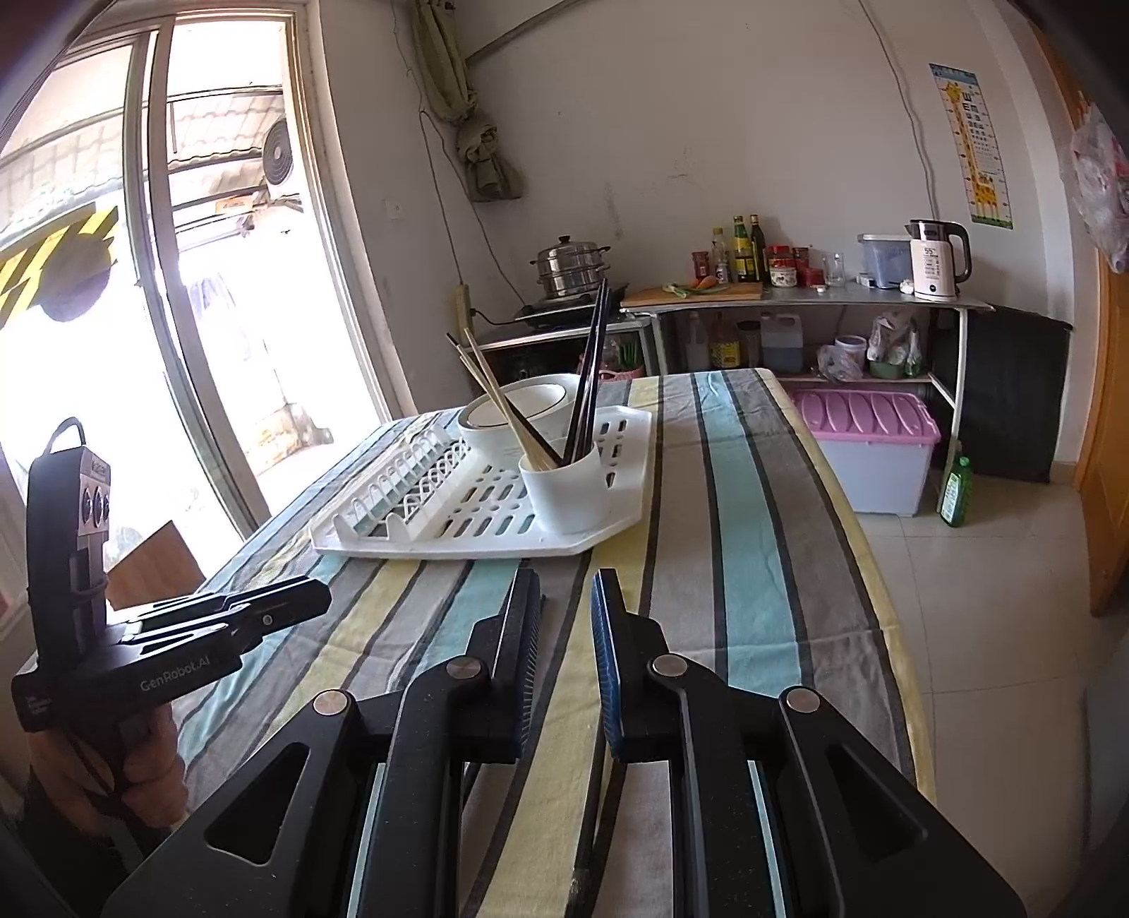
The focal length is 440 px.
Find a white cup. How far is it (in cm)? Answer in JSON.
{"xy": [570, 495], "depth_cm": 34.1}
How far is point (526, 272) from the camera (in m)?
1.764
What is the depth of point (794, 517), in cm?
31.7
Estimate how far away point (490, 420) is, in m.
0.503
